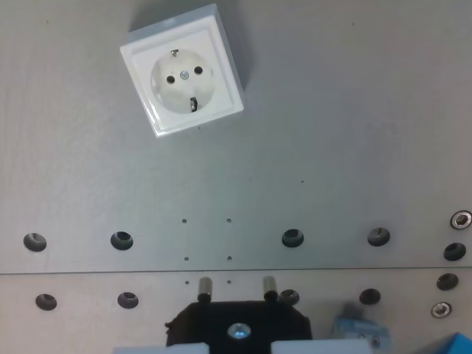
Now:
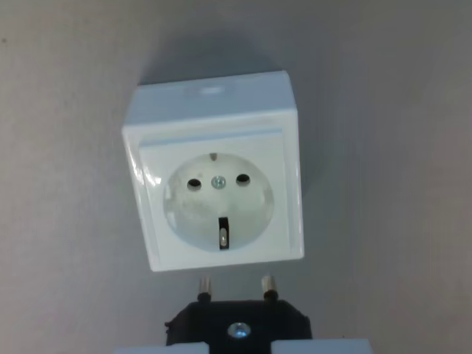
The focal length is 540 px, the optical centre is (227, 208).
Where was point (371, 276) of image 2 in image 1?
[307, 133]
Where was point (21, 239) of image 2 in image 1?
[80, 151]
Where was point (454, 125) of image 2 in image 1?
[328, 15]
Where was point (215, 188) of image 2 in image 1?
[183, 79]
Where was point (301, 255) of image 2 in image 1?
[242, 108]
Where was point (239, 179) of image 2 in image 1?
[196, 71]
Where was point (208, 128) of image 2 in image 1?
[166, 36]
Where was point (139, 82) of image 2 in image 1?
[129, 30]
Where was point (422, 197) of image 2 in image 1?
[323, 69]
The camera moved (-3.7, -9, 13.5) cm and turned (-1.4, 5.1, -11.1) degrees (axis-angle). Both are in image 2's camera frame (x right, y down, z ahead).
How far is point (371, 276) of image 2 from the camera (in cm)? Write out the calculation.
Same point in image 1: (307, 133)
Lens distortion: small
Without the rotation = (307, 133) rotated by (1.4, -5.1, 11.1) degrees = (273, 133)
Parallax in y = 133 - 276 = -143 px
Pixels from centre = 133 - 208 = -75 px
Depth = (focal length × move down - pixels from centre × move ahead) / parallax = (540 × (-9) - (-75) × 13.5) / (-143) = (-4860 - (-1012.5)) / (-143) = -3847.5 / (-143) = 26.9 cm
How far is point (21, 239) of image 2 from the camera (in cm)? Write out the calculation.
Same point in image 1: (80, 151)
Lens distortion: small
Without the rotation = (80, 151) rotated by (1.4, -5.1, 11.1) degrees = (42, 103)
Parallax in y = 103 - 239 = -136 px
Pixels from centre = 103 - 208 = -105 px
Depth = (focal length × move down - pixels from centre × move ahead) / parallax = (540 × (-9) - (-105) × 13.5) / (-136) = (-4860 - (-1417.5)) / (-136) = -3442.5 / (-136) = 25.3 cm
